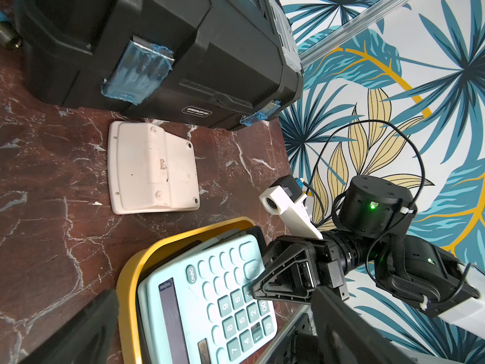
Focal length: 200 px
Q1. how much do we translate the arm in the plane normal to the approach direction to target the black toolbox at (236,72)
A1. 1.1 inches to the right, then 3.4 inches up

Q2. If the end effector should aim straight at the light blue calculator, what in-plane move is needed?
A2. 0.4 inches to the left, then 5.3 inches down

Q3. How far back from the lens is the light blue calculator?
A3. 8.5 inches

